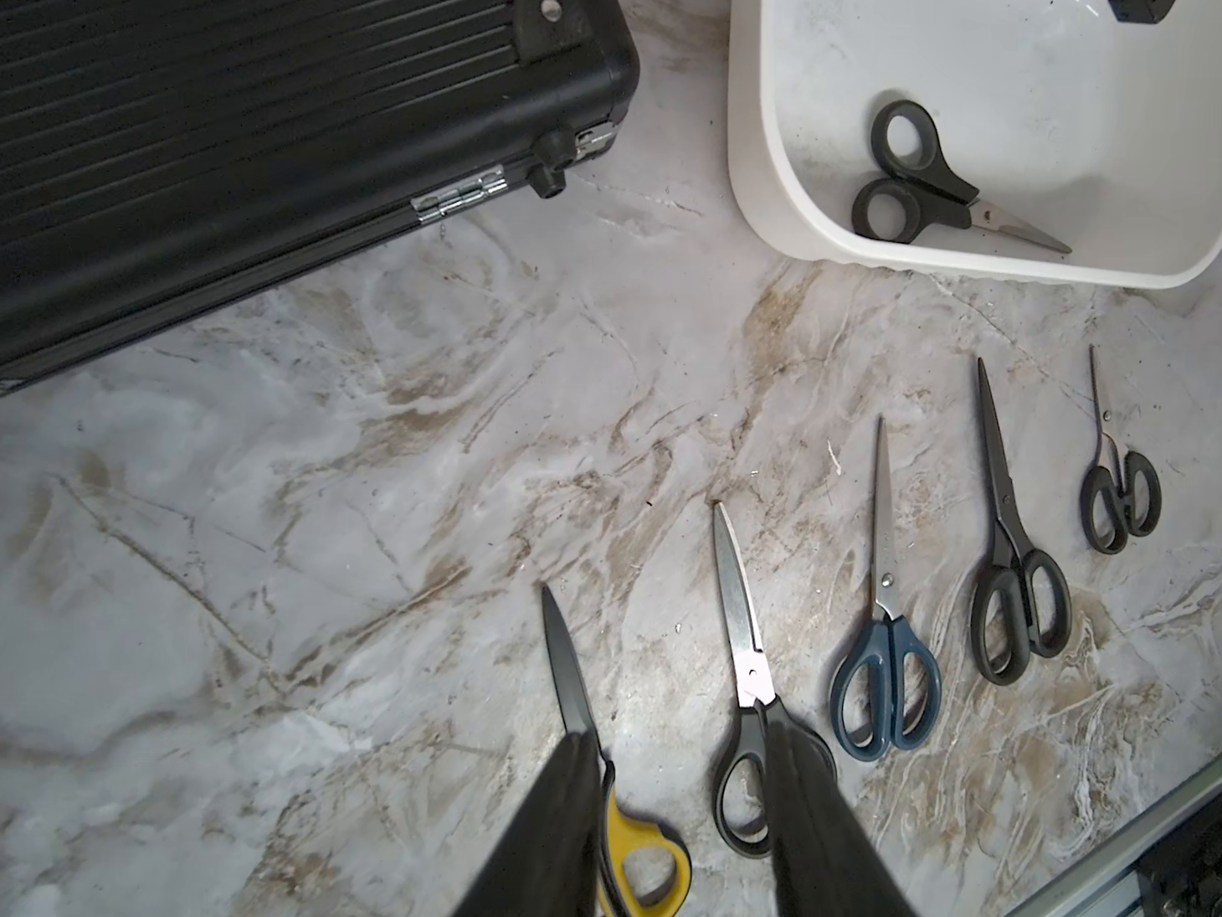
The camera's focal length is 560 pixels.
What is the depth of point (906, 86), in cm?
27.4
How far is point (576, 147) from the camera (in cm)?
18.9
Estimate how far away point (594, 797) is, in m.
0.088
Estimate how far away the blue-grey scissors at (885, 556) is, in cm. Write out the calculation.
True size ≈ 15.9 cm
Endpoints: (885, 428), (885, 753)
Size in pixels = 753 - 428 = 325 px
Distance from the camera = focal length * true size / size in pixels = 560 * 15.9 / 325 = 27.4 cm
